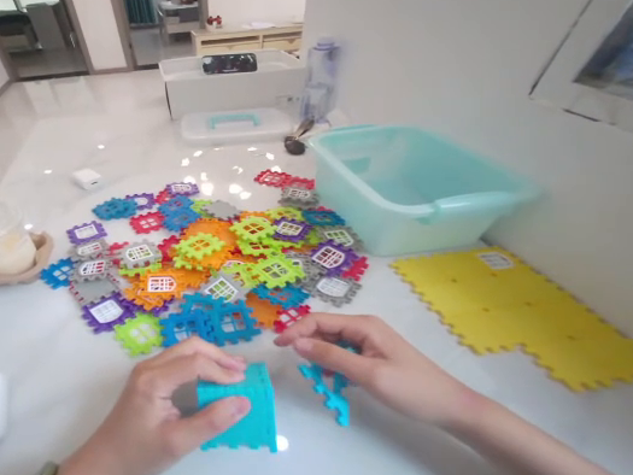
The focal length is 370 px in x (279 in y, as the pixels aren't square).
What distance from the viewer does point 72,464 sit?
0.810ft

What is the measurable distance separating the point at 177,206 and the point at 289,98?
0.558 meters

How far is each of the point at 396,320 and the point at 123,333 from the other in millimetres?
288

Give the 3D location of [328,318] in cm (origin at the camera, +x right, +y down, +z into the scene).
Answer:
(0.4, 8.3, 32.8)

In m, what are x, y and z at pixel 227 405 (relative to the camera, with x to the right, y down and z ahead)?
(-0.062, 0.150, 0.268)

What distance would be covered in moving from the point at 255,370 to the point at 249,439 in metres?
0.055

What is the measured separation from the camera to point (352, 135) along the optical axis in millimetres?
579

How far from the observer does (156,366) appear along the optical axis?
0.899 ft

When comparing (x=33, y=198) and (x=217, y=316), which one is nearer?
(x=217, y=316)

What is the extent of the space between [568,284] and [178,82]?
91.1 centimetres

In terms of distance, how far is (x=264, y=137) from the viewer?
0.805 metres

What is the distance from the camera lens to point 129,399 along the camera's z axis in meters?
0.258

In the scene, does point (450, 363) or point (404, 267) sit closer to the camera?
point (450, 363)

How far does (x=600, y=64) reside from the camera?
0.425 metres

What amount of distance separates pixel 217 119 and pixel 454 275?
63.1cm

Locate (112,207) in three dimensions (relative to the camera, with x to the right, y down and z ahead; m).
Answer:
(-0.317, -0.059, 0.529)

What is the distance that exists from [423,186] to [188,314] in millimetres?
409

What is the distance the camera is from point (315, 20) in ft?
2.539

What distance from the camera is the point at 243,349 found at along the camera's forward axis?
39.7cm

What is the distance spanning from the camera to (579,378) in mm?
437
